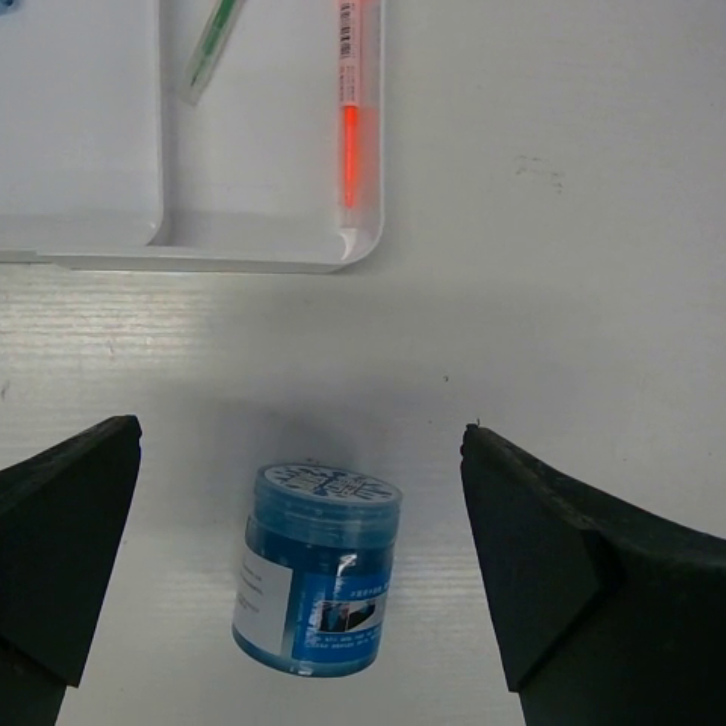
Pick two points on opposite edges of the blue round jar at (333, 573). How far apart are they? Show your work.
True size: about 6.0 cm
Edges: (242, 560), (389, 582)
Size in pixels = sqrt((389 - 242)^2 + (582 - 560)^2) = 149 px
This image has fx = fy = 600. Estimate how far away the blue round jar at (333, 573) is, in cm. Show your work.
Distance from the camera = focal length * true size / size in pixels = 600 * 6.0 / 149 = 24.2 cm
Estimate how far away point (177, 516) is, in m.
0.277
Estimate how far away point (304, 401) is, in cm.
28.4
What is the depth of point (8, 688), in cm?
9.0
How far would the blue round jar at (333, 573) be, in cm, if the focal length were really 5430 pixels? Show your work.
Distance from the camera = focal length * true size / size in pixels = 5430 * 6.0 / 149 = 218.7 cm
